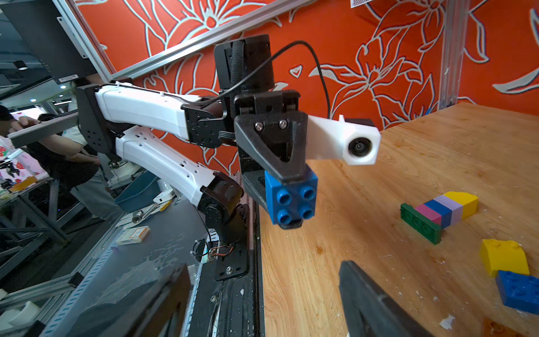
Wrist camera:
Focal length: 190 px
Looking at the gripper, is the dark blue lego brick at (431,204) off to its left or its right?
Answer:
right
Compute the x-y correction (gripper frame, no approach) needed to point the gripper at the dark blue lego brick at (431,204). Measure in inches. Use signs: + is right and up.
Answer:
11.3, -4.6
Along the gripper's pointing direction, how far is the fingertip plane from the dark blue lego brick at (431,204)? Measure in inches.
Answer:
8.0
